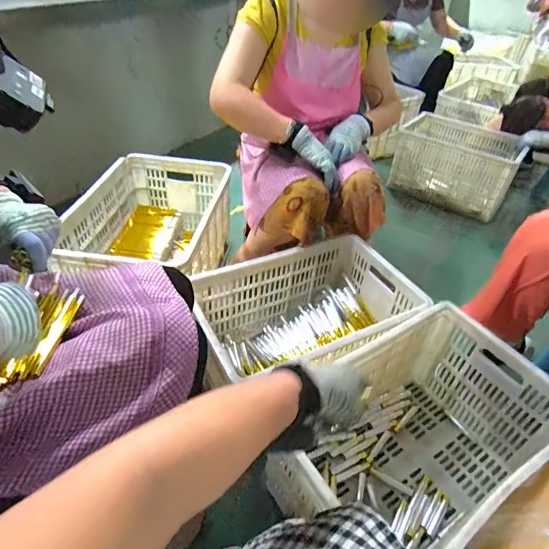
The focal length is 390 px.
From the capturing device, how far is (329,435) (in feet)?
2.708

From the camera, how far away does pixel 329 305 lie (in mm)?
990

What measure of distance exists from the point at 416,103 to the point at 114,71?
47.97 inches

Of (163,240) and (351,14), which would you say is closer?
(351,14)

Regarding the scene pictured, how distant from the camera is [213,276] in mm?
853

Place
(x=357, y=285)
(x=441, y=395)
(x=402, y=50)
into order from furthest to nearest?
1. (x=402, y=50)
2. (x=357, y=285)
3. (x=441, y=395)

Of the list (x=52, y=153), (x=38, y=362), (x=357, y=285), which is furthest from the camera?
(x=52, y=153)

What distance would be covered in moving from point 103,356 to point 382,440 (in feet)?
1.966

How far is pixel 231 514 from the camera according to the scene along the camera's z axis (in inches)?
27.57

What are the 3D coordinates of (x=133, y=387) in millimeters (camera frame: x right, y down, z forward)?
(-172, 137, 479)

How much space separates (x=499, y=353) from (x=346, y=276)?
1.295 ft

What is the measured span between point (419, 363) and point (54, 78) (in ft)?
4.801

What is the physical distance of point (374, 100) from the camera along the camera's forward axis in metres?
1.068

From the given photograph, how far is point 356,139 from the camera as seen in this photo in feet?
3.166

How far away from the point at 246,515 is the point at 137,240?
88.8cm

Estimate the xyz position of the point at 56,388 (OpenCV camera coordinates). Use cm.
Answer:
(-24.6, 12.9, 44.4)

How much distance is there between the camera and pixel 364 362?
0.715 metres

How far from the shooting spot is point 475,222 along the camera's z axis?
1453mm

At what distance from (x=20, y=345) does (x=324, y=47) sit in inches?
33.58

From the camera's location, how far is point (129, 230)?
4.189 ft

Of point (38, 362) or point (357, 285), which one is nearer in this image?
point (38, 362)

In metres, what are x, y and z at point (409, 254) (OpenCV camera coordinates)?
(0.557, -0.083, 1.630)

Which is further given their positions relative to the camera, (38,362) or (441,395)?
(441,395)
